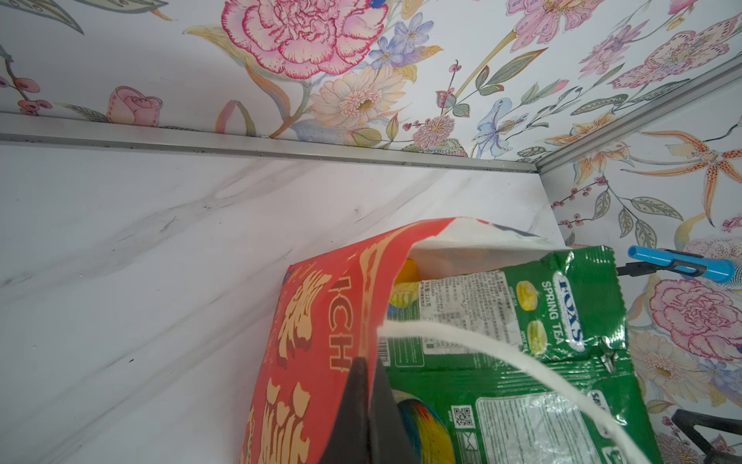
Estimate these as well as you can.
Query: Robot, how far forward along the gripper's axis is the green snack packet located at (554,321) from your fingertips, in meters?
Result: 0.059 m.
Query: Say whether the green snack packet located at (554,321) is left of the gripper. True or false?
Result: False.
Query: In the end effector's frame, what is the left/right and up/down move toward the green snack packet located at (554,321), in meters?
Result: Right: 0.119 m / down: 0.035 m.
